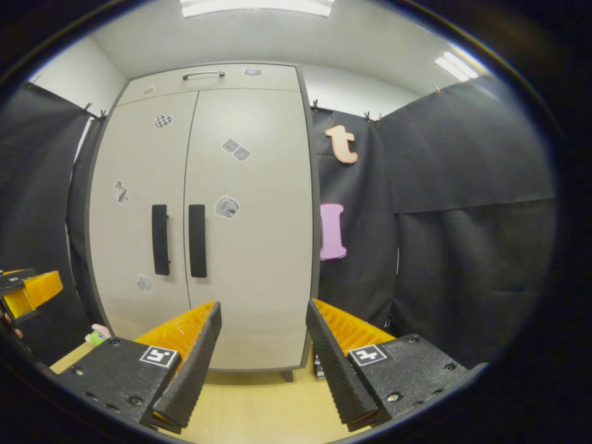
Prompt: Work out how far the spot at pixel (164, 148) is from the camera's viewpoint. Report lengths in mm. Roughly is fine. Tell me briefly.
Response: I'd estimate 316 millimetres.

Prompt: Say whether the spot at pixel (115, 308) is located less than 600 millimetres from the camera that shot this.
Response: Yes

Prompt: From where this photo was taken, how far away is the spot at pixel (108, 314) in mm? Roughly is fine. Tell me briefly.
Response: I'd say 261 millimetres.

